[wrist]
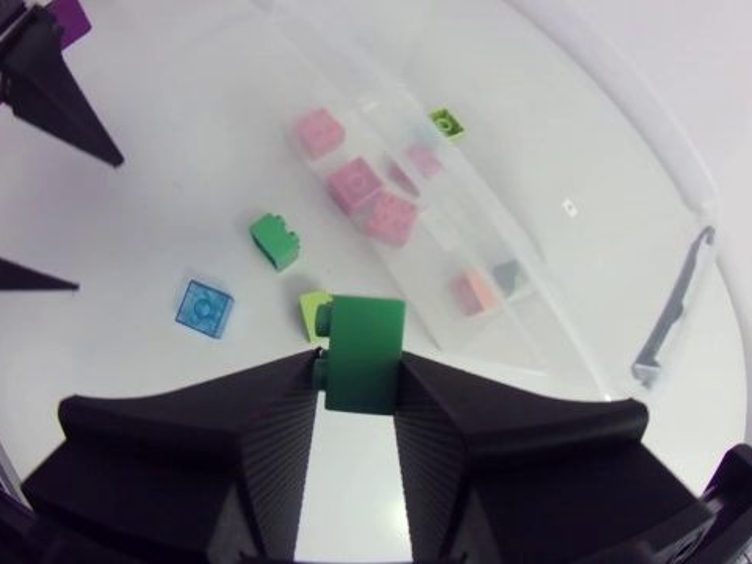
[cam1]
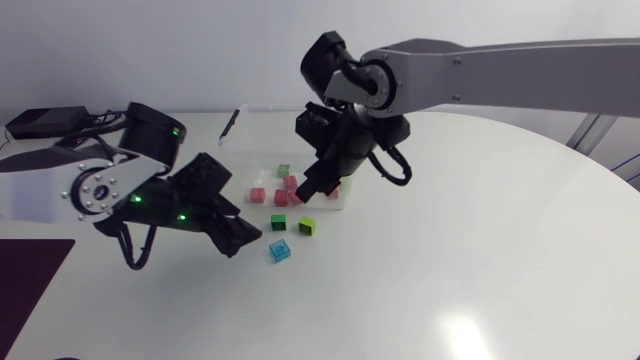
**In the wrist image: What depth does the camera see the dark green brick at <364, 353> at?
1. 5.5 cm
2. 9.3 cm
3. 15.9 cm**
2. 9.3 cm

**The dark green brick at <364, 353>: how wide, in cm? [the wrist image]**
2.0 cm

